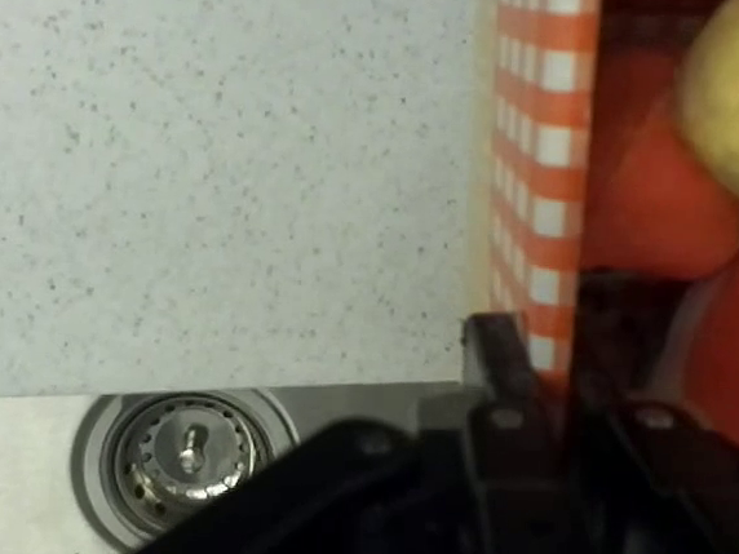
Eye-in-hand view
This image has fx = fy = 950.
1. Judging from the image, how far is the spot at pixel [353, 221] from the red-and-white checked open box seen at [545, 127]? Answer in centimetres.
Around 18.7 centimetres, point to point.
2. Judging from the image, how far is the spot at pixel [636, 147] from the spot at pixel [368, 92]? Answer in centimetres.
Around 14.5 centimetres, point to point.
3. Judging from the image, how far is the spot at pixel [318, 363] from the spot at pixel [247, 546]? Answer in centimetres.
Around 23.2 centimetres, point to point.
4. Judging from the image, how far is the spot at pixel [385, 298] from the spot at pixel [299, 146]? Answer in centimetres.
Around 6.1 centimetres, point to point.
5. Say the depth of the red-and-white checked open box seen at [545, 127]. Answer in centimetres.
Roughly 13.5 centimetres.
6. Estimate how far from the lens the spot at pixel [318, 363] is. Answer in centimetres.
The spot at pixel [318, 363] sits about 33.2 centimetres away.
